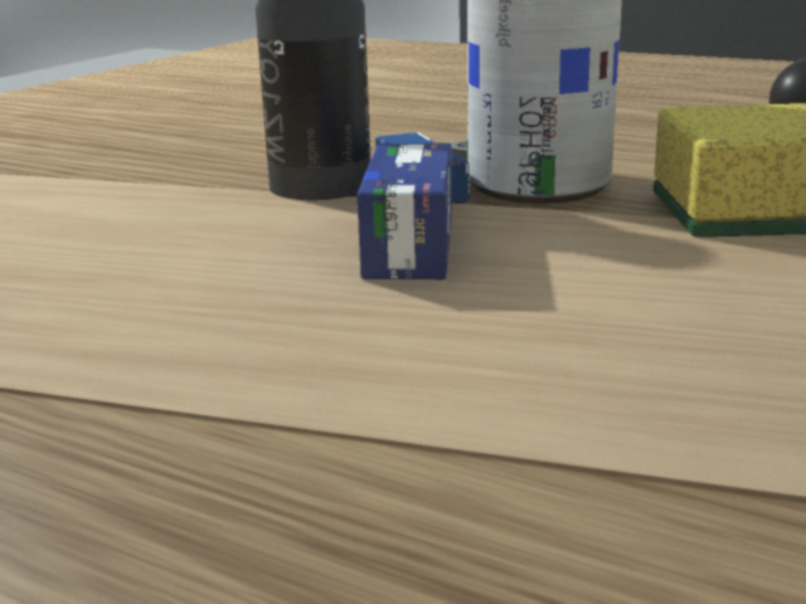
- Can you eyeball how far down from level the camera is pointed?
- Around 22 degrees.
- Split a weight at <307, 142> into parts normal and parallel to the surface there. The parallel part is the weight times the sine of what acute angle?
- Around 90 degrees.
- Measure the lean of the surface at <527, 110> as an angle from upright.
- Around 0 degrees.
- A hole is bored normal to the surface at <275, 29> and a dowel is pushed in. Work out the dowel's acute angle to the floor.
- Around 0 degrees.
